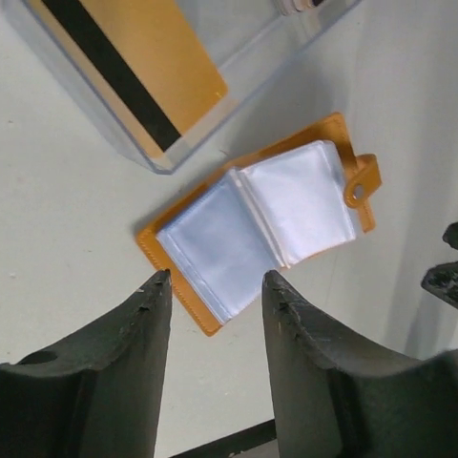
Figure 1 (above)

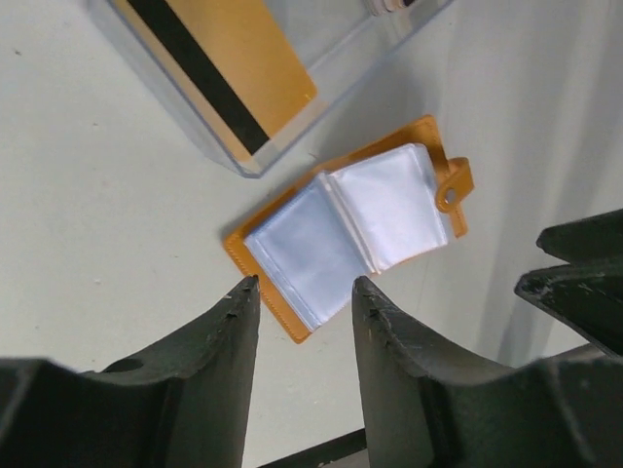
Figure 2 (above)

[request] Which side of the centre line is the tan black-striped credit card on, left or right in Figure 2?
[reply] Left
